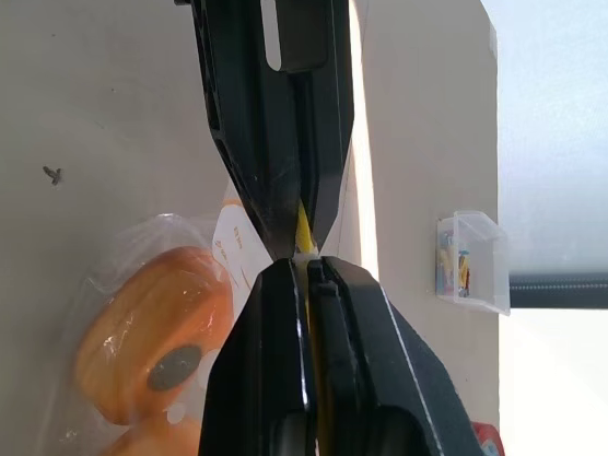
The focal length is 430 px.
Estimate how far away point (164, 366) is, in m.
0.151
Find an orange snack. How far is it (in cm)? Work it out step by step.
Location: (145, 345)
Edge pixels: (95, 404), (217, 263)
Size in pixels = √((217 − 95)² + (404 − 263)²) = 186 px
Physical size ≈ 7.0 cm
Distance from the camera = focal length × physical size / size in pixels = 430 × 7.0 / 186 = 16.2 cm
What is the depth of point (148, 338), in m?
0.149
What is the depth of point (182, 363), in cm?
15.6
